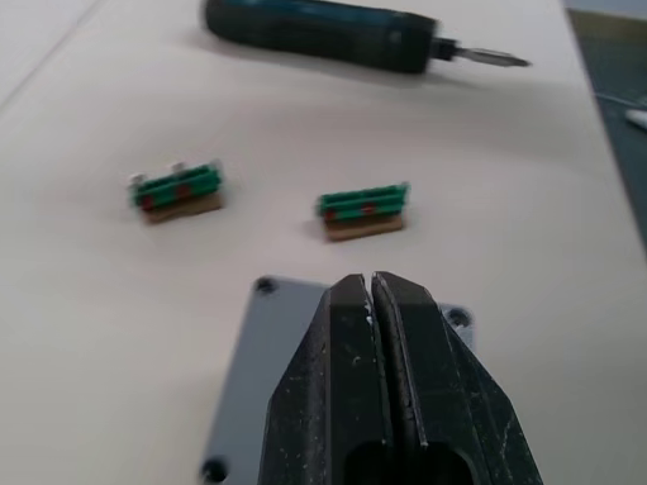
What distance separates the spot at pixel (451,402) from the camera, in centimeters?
6.1 centimeters
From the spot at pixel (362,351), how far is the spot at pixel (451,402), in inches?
0.5 inches
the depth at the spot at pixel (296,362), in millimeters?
72 millimeters
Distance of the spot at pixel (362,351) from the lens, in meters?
0.067 meters
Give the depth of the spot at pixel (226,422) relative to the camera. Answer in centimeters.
13.5 centimeters
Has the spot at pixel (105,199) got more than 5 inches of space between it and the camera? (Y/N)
Y
